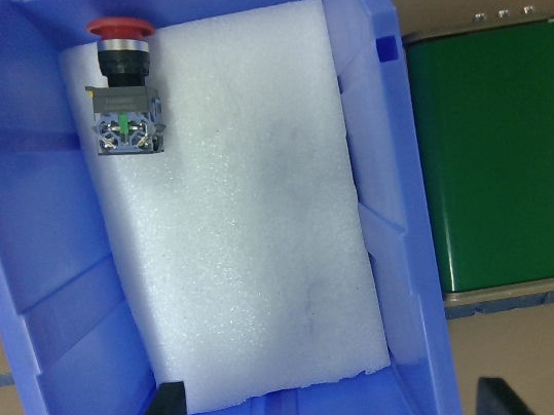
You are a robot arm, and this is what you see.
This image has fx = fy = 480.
### Quick one: depth of the spot at [442, 38]? Roughly is fine.
It's roughly 27 cm from the lens.

### Using depth, how far is the spot at [401, 104] from the spot at [95, 403]? Roughly is fine.
I'd say 23 cm.

### From where this photo was taken, how far away is the spot at [270, 52]? Roughly is fine.
About 31 cm from the camera.

### Hey, which is nearer the camera, the spot at [375, 123] or the spot at [113, 73]?
Going with the spot at [375, 123].

### How far does the camera sit from the spot at [95, 403]? Roughly is fine.
Somewhere near 27 cm.

### distance from camera to the spot at [413, 165]? Roughly is fine.
Approximately 21 cm.

### Next, the distance between the spot at [375, 123] and the spot at [113, 73]. Roughly is fine.
Roughly 16 cm.

### How far is the spot at [401, 104] from me, looking through this camera? Roughly is fine.
That's 21 cm.

